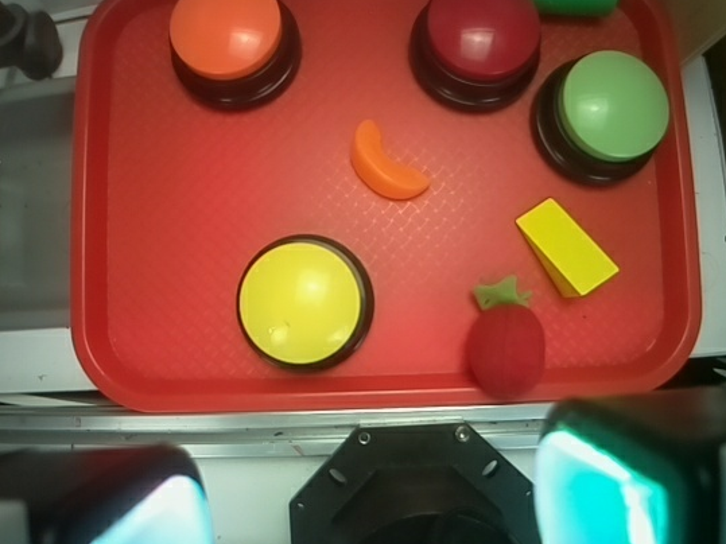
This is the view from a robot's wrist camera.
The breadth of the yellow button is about 80 mm.
